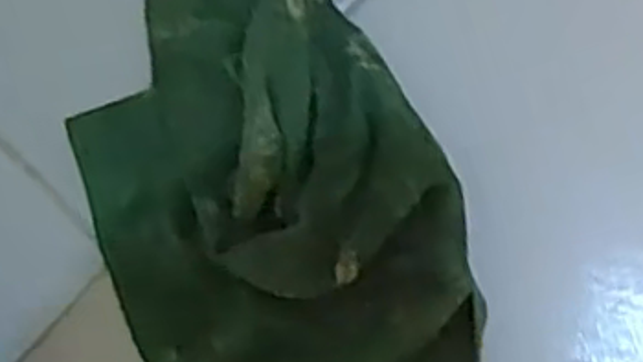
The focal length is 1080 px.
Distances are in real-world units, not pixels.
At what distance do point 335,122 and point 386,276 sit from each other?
2.95 inches

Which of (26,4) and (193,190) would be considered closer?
(193,190)

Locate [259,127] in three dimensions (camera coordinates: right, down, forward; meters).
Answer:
(-0.027, -0.023, 0.478)

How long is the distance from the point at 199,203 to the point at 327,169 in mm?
69

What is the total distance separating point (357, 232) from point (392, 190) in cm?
2.5

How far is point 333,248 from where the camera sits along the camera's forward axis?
1.625 ft

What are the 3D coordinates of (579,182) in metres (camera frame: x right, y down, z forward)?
(0.128, 0.001, 0.535)

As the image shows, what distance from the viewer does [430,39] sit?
0.539 m

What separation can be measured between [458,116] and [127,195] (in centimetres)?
16.9

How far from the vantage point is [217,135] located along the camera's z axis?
521 mm

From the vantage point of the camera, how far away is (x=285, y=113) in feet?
1.592

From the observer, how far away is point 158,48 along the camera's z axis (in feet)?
1.739

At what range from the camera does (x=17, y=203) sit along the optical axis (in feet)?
1.835

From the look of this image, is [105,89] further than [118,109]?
Yes

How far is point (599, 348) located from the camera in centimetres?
51.8

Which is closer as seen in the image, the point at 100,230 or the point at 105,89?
the point at 100,230

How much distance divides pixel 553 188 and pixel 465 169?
4.5 cm

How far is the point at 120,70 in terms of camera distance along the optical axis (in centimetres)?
62.1

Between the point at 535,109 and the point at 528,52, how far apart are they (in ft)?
0.094

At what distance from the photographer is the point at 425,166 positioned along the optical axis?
1.610 feet

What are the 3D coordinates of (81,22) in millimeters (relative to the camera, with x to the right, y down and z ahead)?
(-139, -91, 630)
